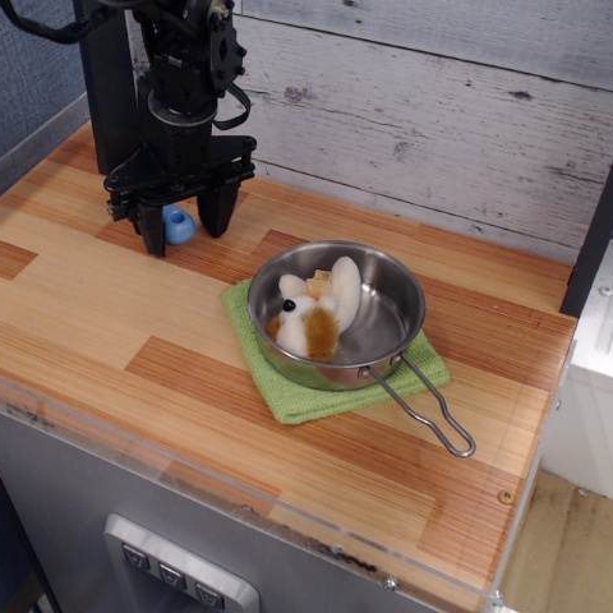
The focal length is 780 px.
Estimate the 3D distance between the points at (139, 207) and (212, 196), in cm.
5.8
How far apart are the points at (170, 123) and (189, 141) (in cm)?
2.3
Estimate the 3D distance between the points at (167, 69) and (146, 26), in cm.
2.5
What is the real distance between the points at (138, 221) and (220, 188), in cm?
5.6
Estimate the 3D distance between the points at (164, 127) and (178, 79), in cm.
3.4
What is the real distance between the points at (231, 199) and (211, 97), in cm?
8.1
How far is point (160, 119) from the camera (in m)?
0.437
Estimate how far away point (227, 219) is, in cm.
52.2
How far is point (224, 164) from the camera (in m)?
0.498
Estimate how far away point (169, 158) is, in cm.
46.0
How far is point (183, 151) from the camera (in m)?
0.459
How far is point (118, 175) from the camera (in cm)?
46.8
